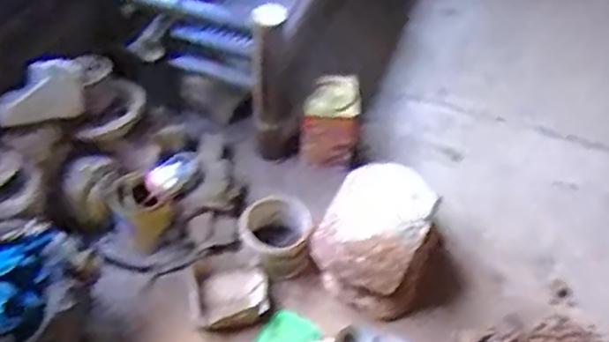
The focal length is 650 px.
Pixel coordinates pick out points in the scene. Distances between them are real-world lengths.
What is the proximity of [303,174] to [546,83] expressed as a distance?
94.6 cm

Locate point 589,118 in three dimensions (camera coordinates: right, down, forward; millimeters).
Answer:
(972, -179, 2224)

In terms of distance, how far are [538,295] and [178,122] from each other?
1.198 metres

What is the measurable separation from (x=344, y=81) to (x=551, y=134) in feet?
2.523

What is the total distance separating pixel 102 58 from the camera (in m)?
1.827

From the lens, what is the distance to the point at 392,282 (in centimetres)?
159.1

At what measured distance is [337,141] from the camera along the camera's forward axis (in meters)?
1.938

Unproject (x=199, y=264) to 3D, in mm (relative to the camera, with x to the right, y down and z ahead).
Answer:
(-272, 244, 1692)

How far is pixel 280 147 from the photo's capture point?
6.598ft

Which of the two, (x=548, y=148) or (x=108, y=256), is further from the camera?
(x=548, y=148)

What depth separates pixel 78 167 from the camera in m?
1.723

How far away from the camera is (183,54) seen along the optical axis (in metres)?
1.904

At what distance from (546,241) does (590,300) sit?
20.3 cm

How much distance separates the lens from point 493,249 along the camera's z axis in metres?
1.837

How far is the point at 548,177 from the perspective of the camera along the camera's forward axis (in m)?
2.059

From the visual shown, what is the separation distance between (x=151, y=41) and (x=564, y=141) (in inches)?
53.68

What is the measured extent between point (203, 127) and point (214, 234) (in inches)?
19.27

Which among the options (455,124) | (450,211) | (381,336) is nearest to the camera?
(381,336)

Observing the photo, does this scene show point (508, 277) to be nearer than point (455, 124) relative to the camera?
Yes

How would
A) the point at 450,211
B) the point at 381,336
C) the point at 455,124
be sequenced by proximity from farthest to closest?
the point at 455,124, the point at 450,211, the point at 381,336

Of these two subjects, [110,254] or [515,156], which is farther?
[515,156]

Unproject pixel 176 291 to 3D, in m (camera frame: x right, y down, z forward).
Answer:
(-0.327, 0.307, 1.660)

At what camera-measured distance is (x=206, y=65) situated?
1.956 metres
